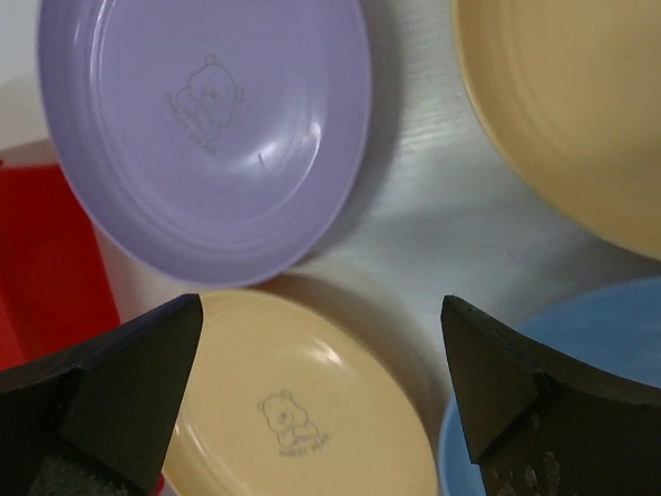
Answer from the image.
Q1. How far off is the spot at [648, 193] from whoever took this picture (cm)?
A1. 16.6

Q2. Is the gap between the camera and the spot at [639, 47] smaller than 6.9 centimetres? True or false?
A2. False

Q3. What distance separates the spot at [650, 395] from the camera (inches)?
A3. 2.6

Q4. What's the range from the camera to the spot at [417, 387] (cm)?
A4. 23.8

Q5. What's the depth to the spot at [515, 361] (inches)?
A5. 3.5

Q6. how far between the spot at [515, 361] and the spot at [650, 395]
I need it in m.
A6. 0.024

